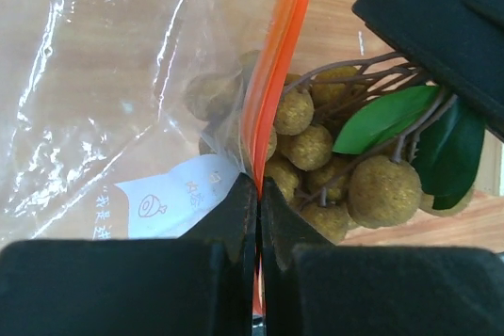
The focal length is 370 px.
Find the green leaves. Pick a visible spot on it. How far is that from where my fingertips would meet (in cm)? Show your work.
Where the fingertips would meet: pixel (258, 182), depth ≈ 14.9 cm
Green leaves: pixel (386, 118), depth ≈ 13.5 cm
Ahead = object depth − fingertip depth = 13.5 − 14.9 = -1.4 cm
Right of the fingertips ≈ 4.7 cm
Down from the fingertips ≈ -2.5 cm
Total distance = √(ahead² + right² + down²) = √((-1.4)² + 4.7² + (-2.5)²) = 5.5 cm
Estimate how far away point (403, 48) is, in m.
0.13
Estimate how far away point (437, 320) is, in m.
0.03
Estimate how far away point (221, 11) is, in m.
0.33
